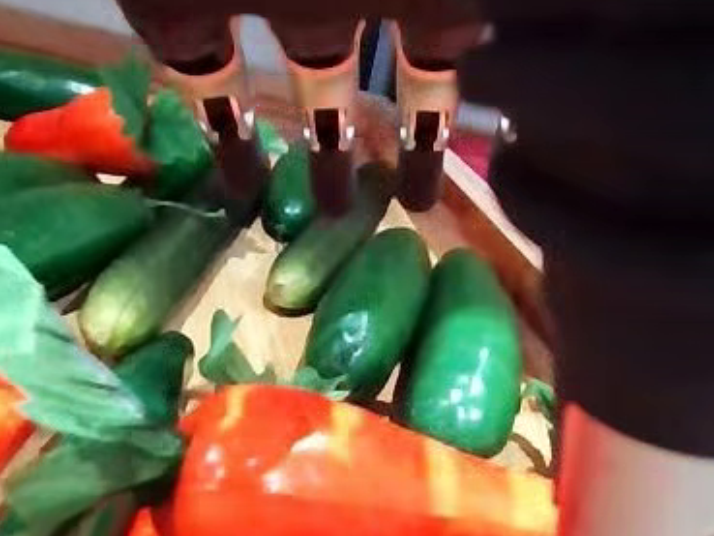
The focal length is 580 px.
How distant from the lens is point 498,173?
0.069m

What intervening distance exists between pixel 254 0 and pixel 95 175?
10.83 inches

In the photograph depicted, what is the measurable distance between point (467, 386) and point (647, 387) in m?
0.158

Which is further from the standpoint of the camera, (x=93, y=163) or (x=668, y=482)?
(x=93, y=163)

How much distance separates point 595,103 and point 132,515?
0.401ft

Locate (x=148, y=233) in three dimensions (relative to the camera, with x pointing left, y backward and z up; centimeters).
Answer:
(9.9, -29.3, 1.5)

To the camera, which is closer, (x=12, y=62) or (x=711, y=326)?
(x=711, y=326)

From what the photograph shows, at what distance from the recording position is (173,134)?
0.345m

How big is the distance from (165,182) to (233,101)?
18.8cm

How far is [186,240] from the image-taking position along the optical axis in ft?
0.957

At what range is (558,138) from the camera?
0.058 m

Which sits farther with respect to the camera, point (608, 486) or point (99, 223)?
point (99, 223)

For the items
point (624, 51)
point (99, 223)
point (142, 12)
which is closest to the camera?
point (624, 51)

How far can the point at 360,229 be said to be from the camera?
33.2cm

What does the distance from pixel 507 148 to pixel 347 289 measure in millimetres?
193

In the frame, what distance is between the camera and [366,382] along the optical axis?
0.232 meters

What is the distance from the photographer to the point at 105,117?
1.078 ft

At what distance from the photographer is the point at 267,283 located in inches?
11.65

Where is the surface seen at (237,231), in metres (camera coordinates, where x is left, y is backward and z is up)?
(0.067, -0.338, 0.019)

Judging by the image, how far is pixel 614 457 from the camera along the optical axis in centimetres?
6.5

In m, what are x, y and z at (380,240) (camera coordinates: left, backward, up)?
(-0.012, -0.299, 0.013)

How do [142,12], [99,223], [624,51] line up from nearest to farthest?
[624,51]
[142,12]
[99,223]
